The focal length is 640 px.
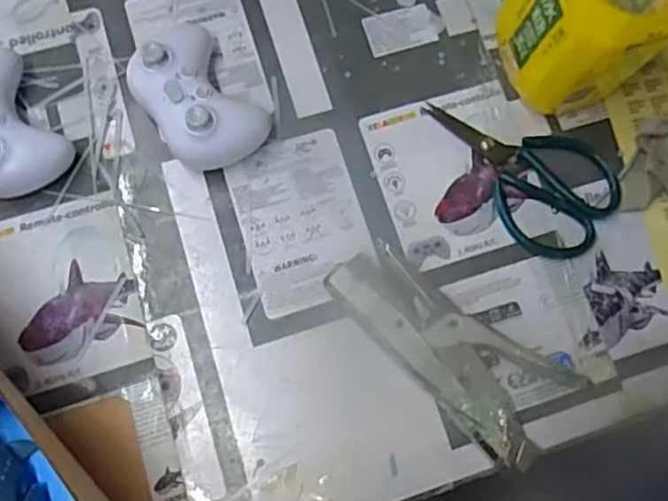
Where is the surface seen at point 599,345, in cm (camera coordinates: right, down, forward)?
(19.1, 6.8, 45.3)

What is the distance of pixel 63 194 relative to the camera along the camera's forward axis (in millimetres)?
484

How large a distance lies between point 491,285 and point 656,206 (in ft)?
0.478

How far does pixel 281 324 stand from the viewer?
45.9 cm

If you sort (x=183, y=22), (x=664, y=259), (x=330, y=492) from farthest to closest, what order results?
(x=183, y=22) → (x=664, y=259) → (x=330, y=492)

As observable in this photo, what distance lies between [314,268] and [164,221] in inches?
4.58

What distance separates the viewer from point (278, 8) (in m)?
0.524

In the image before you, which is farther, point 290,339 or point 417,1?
point 417,1

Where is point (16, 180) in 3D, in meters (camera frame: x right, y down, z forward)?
(-0.224, -0.050, 0.462)

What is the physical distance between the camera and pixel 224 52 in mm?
512

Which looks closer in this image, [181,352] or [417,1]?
[181,352]

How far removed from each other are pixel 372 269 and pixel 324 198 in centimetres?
7.2

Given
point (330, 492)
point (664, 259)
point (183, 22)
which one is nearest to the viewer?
point (330, 492)

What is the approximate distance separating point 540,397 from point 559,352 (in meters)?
0.035

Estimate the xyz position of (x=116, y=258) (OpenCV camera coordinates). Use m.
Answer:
(-0.157, 0.006, 0.471)

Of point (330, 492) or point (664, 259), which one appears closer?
point (330, 492)

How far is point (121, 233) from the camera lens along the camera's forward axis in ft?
1.562

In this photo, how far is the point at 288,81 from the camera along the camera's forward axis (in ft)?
1.665

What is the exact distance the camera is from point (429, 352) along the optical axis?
42.3 centimetres

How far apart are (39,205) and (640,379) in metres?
0.454

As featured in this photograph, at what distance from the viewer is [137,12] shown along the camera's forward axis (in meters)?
0.520

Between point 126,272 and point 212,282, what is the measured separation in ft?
0.204

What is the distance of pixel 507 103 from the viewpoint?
19.69 inches
